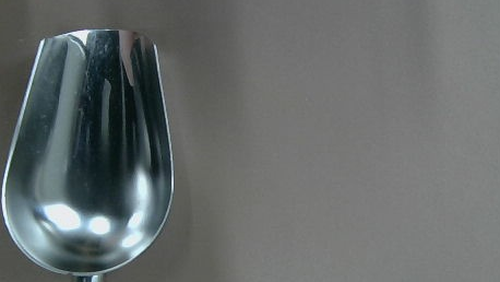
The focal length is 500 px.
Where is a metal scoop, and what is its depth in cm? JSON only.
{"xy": [88, 178], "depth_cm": 29.5}
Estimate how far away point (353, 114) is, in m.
0.32
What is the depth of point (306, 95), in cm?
31.9
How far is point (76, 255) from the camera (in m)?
0.29
